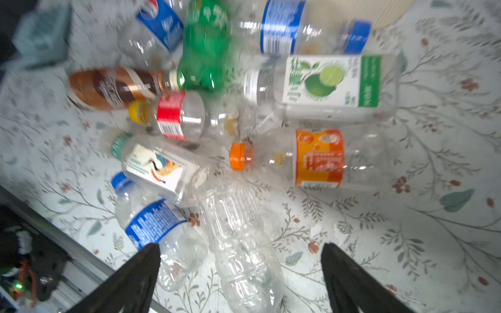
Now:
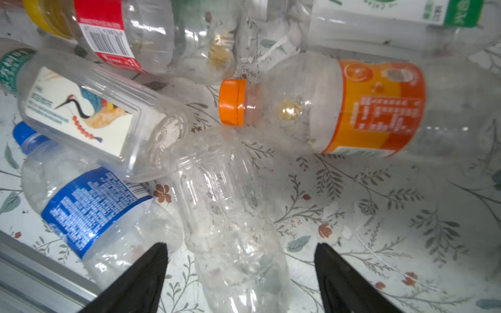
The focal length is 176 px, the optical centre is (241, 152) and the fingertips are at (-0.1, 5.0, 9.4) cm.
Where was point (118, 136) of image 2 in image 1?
[174, 180]
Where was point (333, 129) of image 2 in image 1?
[295, 171]
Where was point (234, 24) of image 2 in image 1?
[238, 114]
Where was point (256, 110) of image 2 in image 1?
[253, 160]
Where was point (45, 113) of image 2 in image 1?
[136, 168]
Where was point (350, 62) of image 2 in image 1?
[303, 131]
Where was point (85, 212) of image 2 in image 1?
[150, 227]
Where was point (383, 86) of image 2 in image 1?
[319, 146]
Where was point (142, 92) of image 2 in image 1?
[187, 155]
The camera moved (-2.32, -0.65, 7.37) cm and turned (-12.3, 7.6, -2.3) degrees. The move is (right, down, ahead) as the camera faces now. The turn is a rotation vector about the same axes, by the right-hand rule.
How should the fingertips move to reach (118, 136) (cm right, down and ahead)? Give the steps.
In image 1: (174, 180)
Lens distortion: small
With the camera's turn undone = (174, 180) rotated by (12.3, -7.6, 2.3) degrees = (146, 139)
Parallax in x = 146 - 118 = 28 px
Pixels from centre = 146 - 241 = -95 px
Depth = (focal length * move right - pixels from centre * move ahead) / parallax = (176 * (-2.32) - (-95) * 7.37) / 28 = (-408.32 - (-700.15)) / 28 = 291.83 / 28 = 10.4 cm
Right of the camera = (x - centre x) * depth / focal length = (118 - 241) * 10.4 / 176 = -7.3 cm
Down from the camera = (y - centre y) * depth / focal length = (136 - 152) * 10.4 / 176 = -0.9 cm
Offset = (right, down, depth) - fingertips = (-7.3, -0.9, 10.4) - (-0.1, 5.0, 9.4) = (-7.2, -5.9, 1.0) cm
Between the fingers? no
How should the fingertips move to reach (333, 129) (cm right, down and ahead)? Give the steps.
In image 1: (295, 171)
Lens distortion: small
With the camera's turn undone = (295, 171) rotated by (12.3, -7.6, 2.3) degrees = (270, 135)
Parallax in x = 270 - 333 = -63 px
Pixels from centre = 270 - 241 = 29 px
Depth = (focal length * move right - pixels from centre * move ahead) / parallax = (176 * (-2.32) - 29 * 7.37) / (-63) = (-408.32 - 213.73) / (-63) = -622.05 / (-63) = 9.9 cm
Right of the camera = (x - centre x) * depth / focal length = (333 - 241) * 9.9 / 176 = 5.2 cm
Down from the camera = (y - centre y) * depth / focal length = (129 - 152) * 9.9 / 176 = -1.3 cm
Offset = (right, down, depth) - fingertips = (5.2, -1.3, 9.9) - (-0.1, 5.0, 9.4) = (5.3, -6.3, 0.5) cm
Between the fingers? no
